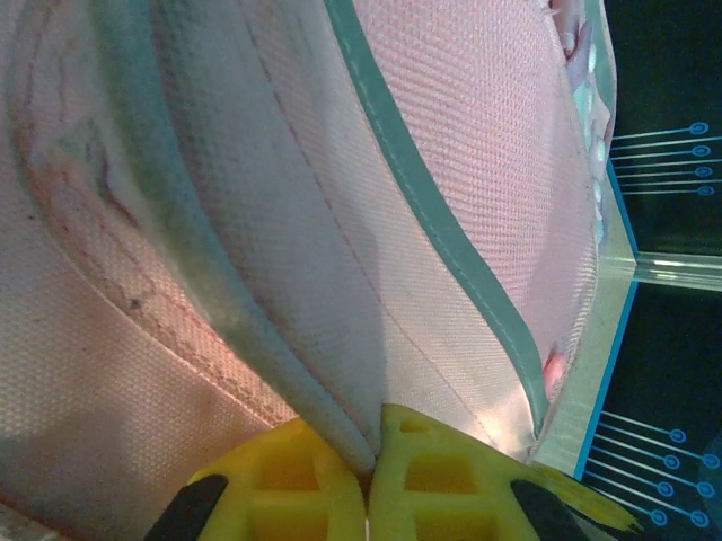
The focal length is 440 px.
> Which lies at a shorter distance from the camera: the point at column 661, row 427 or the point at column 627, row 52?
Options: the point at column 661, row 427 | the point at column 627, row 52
the point at column 627, row 52
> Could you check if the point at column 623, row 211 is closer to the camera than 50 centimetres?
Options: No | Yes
No
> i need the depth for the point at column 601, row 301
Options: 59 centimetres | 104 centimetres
59 centimetres
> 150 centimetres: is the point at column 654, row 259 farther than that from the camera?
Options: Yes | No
No
